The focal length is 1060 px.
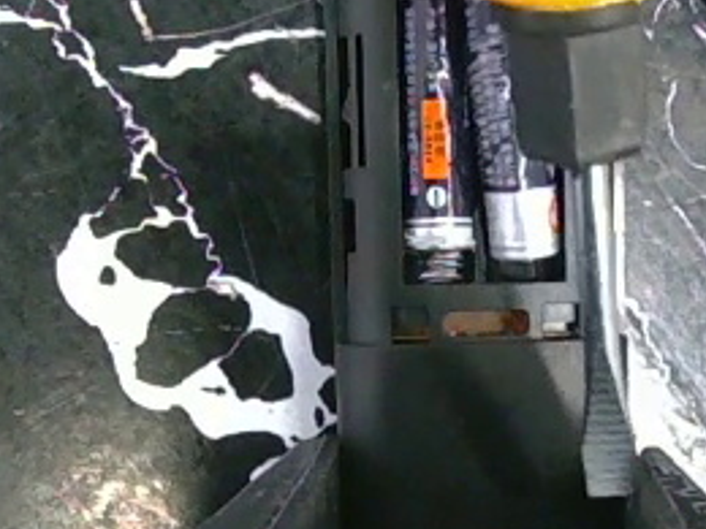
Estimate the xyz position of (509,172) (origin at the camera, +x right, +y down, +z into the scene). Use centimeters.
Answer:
(2.0, -1.2, 13.4)

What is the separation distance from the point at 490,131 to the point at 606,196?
0.67 inches

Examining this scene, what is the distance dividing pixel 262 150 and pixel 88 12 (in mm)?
29

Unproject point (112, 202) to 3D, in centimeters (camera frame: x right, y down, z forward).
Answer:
(-3.2, -0.8, 15.2)

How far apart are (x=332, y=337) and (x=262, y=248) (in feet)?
0.05

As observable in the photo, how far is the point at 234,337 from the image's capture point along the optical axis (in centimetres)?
15.2

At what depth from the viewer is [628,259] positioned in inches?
6.02

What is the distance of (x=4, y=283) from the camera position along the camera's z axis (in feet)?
0.50

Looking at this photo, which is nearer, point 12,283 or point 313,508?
point 313,508

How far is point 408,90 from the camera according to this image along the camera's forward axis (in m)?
0.14

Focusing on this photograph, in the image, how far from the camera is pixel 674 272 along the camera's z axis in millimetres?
153

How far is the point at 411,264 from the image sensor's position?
0.14m

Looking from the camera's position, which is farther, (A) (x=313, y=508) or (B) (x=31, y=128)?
(B) (x=31, y=128)

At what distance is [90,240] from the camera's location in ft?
0.50

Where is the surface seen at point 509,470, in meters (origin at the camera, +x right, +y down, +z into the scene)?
(0.020, 0.026, 0.133)

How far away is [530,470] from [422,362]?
2.0cm

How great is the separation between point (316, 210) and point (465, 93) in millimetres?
28

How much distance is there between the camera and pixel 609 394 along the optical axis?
0.13m

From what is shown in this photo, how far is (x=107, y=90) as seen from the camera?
0.15 meters

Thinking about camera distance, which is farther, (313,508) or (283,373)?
(283,373)

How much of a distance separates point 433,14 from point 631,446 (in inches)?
2.39
